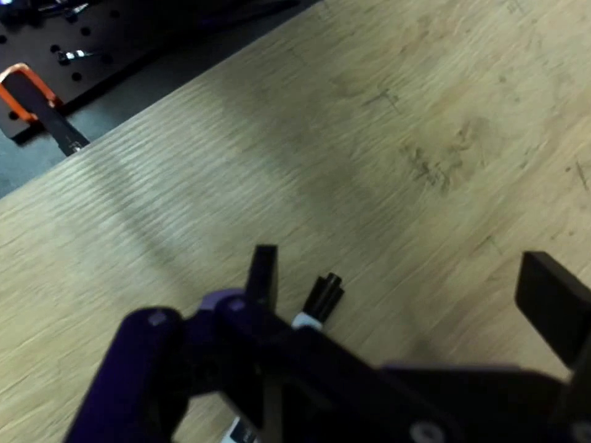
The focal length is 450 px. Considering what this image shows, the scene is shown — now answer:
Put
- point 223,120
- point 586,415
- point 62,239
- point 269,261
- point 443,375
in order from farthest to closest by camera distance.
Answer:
point 223,120, point 62,239, point 269,261, point 443,375, point 586,415

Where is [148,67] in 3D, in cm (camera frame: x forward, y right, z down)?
(37.5, -12.1, -12.7)

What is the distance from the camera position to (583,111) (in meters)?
0.337

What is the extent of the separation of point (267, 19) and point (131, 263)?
24.4cm

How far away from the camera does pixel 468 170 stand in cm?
31.6

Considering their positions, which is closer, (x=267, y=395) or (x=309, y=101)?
(x=267, y=395)

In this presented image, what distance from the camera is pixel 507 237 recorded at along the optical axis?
31.5 cm

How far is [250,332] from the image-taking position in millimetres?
104

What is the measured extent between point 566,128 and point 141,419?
1.170 ft

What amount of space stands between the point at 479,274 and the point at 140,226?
0.225 metres

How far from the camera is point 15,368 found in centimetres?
25.2

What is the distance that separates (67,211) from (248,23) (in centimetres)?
22.5

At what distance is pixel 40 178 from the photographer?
268mm

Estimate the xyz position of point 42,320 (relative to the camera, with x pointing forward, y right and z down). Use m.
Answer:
(0.258, -0.143, 0.056)

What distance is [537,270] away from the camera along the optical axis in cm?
14.6

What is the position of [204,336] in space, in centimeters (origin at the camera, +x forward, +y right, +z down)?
(11.2, -2.3, 2.8)

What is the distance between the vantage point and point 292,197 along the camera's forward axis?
0.294m

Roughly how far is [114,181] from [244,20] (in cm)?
19.8

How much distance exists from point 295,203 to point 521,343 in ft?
0.601

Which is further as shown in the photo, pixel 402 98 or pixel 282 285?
pixel 402 98

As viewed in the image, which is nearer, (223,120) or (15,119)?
(223,120)

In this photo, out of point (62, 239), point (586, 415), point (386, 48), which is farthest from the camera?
point (386, 48)

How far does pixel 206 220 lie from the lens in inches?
11.11
